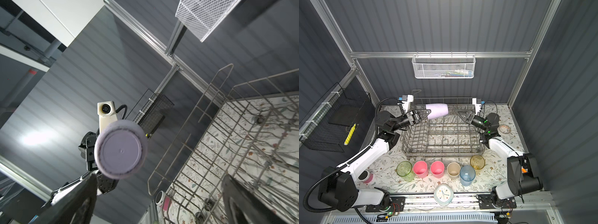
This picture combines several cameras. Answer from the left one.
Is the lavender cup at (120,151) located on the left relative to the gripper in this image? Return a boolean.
True
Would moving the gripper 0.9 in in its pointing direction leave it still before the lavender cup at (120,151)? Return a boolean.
True
